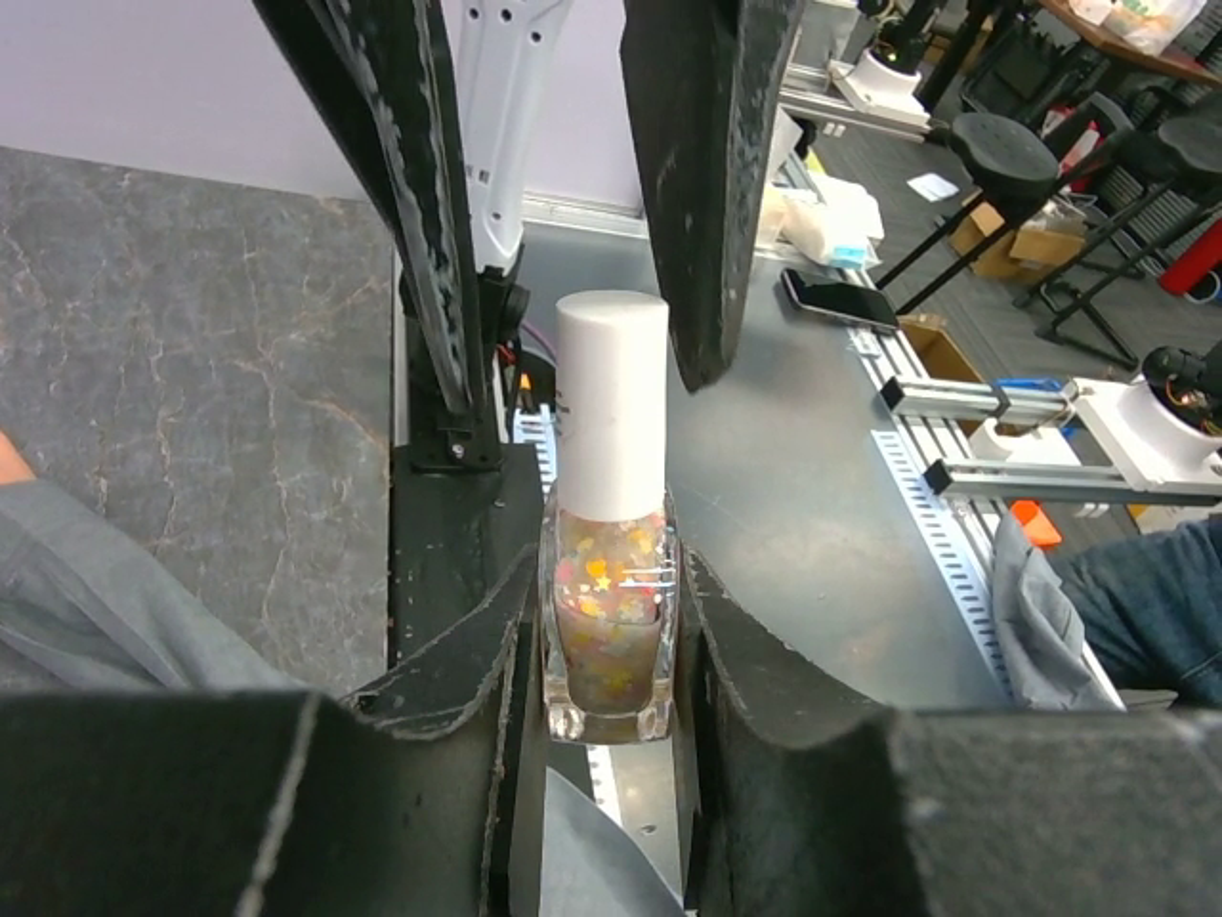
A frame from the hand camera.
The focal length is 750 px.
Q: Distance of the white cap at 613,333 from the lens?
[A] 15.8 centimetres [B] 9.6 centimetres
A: B
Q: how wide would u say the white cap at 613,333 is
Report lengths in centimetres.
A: 1.5 centimetres
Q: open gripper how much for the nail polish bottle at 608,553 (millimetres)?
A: 19 millimetres
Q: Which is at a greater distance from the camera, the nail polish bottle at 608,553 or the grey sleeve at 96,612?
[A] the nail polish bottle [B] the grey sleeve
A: B
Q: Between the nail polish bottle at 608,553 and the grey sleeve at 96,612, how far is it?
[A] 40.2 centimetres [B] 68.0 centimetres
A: A
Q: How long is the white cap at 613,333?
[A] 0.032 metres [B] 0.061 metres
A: A
